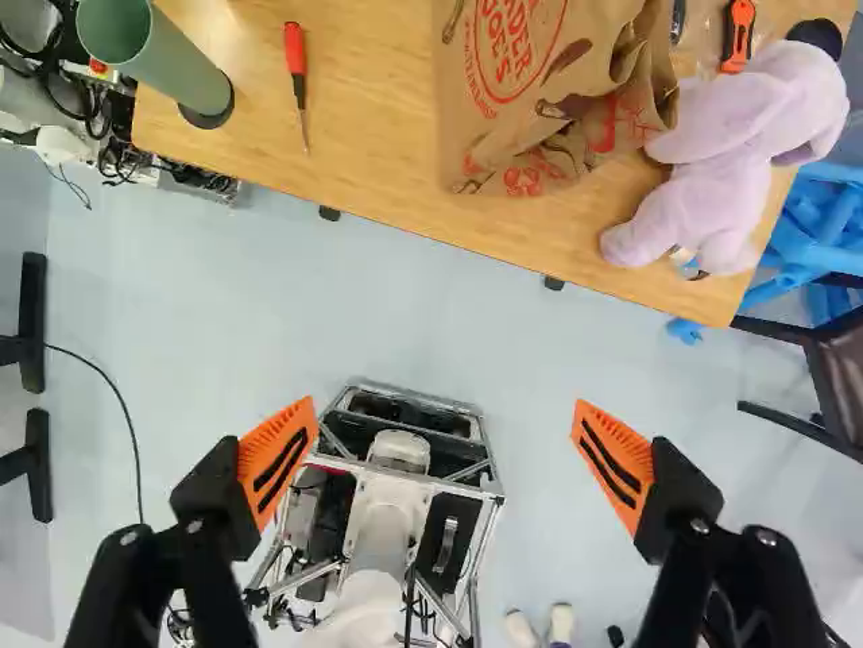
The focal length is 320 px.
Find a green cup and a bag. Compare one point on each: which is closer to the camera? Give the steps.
Green cup: at (127, 34), depth: about 36.0 cm
Bag: at (556, 87), depth: about 23.8 cm
Comparison: 23.8 < 36.0
Closer: bag
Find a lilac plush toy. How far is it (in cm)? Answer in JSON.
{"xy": [777, 114], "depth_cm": 33.8}
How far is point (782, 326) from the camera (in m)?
0.99
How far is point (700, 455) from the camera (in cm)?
143.4
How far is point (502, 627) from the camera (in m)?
1.61
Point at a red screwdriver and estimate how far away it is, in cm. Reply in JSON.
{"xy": [294, 47], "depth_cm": 45.3}
